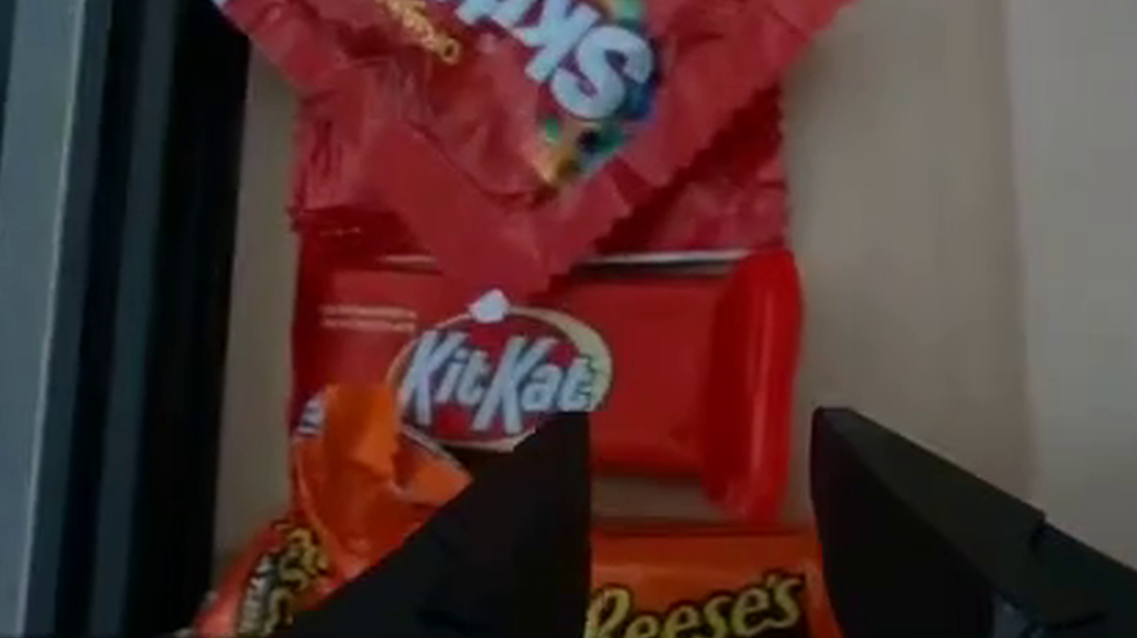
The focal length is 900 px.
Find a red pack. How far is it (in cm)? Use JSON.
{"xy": [660, 349], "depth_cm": 13.0}
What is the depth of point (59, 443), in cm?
14.3
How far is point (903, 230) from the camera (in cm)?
13.3
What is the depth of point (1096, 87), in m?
0.13
